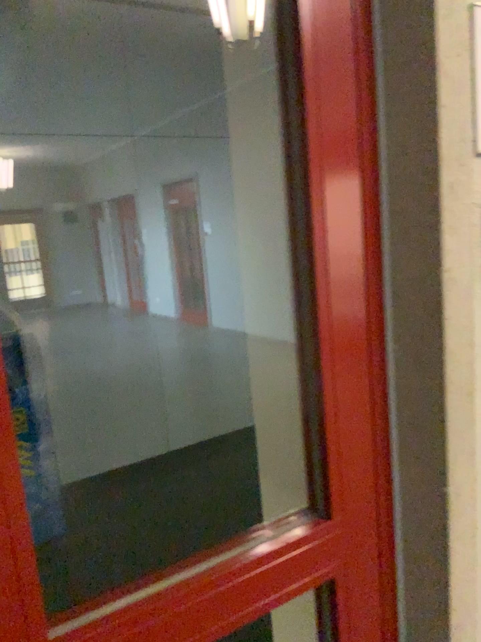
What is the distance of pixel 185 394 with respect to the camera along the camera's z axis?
3680 mm

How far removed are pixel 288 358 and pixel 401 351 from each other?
0.52 m

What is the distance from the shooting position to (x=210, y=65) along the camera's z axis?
357cm

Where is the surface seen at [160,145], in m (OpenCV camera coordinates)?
(-0.51, -1.08, 3.42)

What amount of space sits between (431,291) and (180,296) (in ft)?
9.53

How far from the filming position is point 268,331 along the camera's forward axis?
1.36 m

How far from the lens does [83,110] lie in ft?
10.3

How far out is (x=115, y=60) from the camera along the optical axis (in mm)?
3225

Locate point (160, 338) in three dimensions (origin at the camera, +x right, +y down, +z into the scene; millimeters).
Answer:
(-524, 163, 3545)

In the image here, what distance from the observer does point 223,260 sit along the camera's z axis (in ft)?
12.3

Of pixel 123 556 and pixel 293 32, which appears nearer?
pixel 293 32

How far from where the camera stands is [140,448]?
3557 millimetres

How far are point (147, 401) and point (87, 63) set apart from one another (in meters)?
2.11

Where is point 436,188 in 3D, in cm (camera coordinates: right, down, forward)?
(27, -17, 74)

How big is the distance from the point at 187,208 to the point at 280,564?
9.95 feet

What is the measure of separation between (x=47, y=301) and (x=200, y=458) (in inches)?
57.0

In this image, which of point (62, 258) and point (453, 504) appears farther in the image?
point (62, 258)

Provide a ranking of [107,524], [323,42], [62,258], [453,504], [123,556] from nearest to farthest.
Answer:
[323,42] < [453,504] < [123,556] < [107,524] < [62,258]

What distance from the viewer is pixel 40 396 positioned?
8.91 ft

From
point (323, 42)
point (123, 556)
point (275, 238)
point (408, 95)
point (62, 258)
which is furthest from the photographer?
point (62, 258)

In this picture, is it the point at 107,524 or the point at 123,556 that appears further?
the point at 107,524

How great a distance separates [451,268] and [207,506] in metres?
2.60

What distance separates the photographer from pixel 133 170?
3340mm
